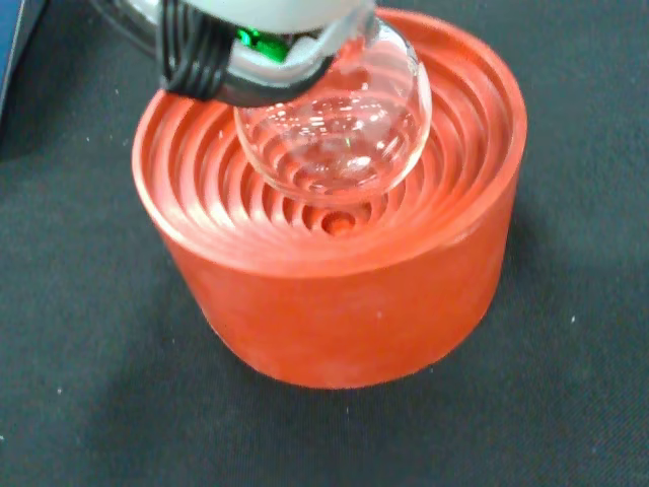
(1) I'm trying to figure out if the point at (111, 282) or the point at (234, 433) is closer to the camera. Which?
Solution: point at (234, 433)
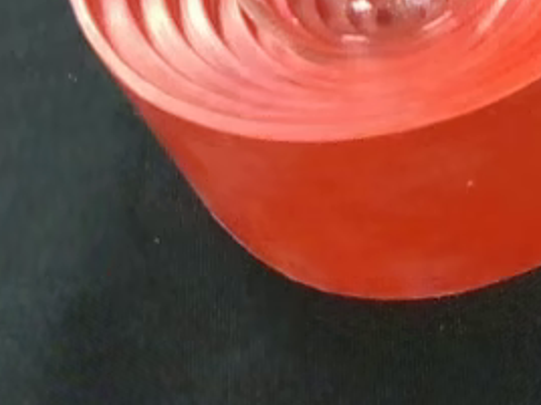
(2) I'm trying to figure out if the point at (41, 101) or the point at (366, 87) is closer to the camera. Which?
Solution: point at (366, 87)
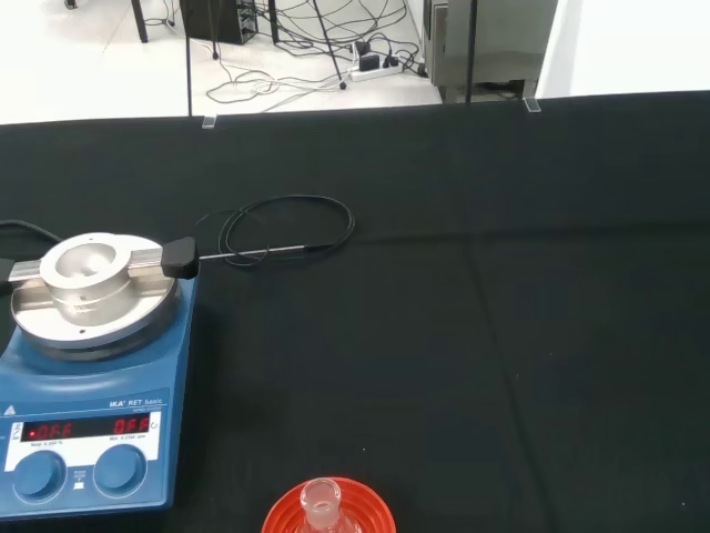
(3) I'm trying to figure out if the point at (474, 393) or the red stand seen at (376, 510) is closer to the camera. Which?
Solution: red stand seen at (376, 510)
